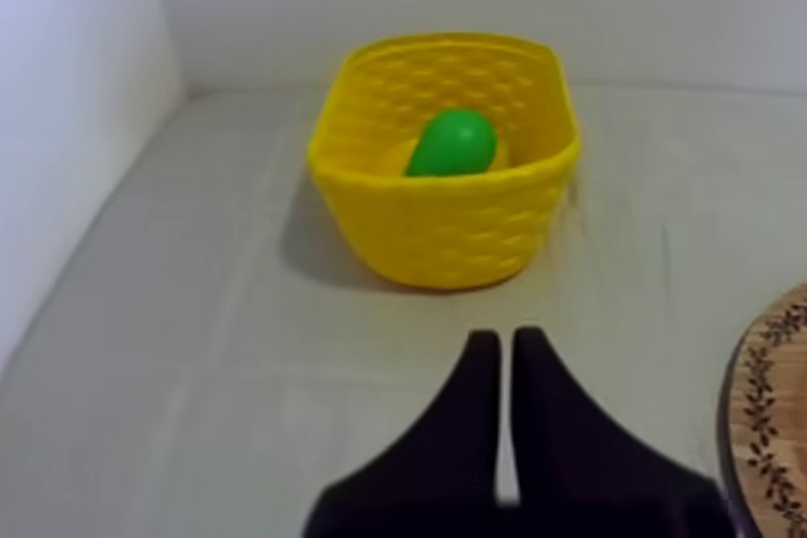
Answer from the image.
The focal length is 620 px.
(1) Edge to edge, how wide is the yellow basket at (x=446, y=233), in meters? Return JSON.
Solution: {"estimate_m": 0.182}
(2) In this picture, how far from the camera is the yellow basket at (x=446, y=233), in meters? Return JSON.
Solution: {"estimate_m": 0.422}
